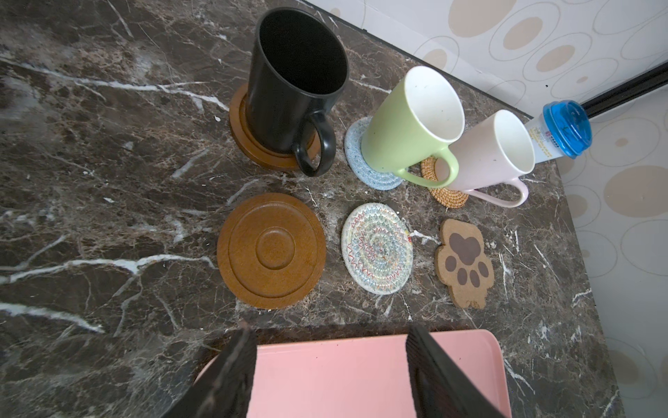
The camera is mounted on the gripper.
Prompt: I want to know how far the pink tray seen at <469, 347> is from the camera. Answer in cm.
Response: 31.6 cm

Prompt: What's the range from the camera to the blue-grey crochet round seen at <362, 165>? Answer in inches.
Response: 12.4 in

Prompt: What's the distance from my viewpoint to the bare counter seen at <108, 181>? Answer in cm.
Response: 20.3 cm

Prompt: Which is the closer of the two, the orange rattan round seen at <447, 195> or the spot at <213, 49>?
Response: the spot at <213, 49>

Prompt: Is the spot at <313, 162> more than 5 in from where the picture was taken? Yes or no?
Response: yes

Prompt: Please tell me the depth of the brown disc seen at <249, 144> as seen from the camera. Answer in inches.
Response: 9.9 in

